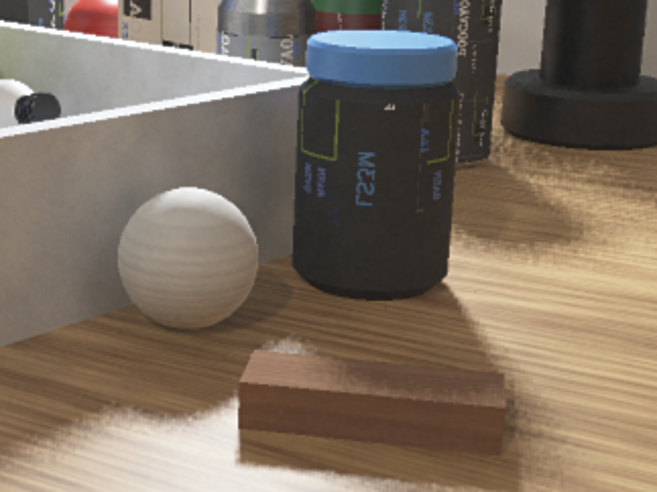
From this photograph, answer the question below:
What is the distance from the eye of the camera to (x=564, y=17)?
2.661 feet

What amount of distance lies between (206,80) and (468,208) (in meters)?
0.148

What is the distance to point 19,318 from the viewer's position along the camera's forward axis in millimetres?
454

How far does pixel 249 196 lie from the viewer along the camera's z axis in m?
0.541

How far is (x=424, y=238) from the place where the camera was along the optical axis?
51.0 centimetres

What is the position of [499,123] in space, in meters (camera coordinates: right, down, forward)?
(0.113, -0.082, 0.878)

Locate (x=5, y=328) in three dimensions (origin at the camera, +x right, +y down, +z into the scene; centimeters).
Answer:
(-11.4, 2.9, 45.0)

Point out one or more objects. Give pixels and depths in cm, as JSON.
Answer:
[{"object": "ball", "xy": [188, 259], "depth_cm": 44.8}, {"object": "jar", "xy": [375, 163], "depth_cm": 49.5}, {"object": "block", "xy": [373, 401], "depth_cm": 38.8}]

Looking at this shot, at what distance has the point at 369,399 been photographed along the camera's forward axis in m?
0.388

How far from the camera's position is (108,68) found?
65.9 cm

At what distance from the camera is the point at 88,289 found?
1.569 ft

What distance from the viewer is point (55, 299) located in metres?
0.466
